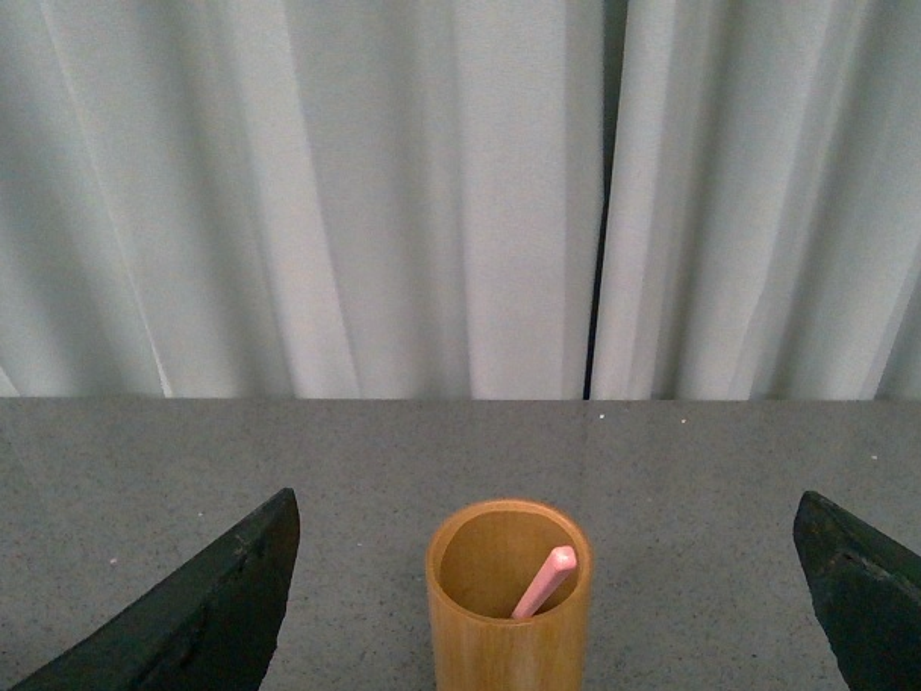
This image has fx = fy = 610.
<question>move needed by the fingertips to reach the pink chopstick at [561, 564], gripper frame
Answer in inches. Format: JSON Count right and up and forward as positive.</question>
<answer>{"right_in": 0.7, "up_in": -3.3, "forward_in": 2.5}</answer>
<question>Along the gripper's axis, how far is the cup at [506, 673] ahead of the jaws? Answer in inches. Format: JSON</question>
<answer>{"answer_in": 3.5}</answer>
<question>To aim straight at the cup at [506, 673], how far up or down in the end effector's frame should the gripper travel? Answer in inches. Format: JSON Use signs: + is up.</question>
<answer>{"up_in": -7.2}</answer>
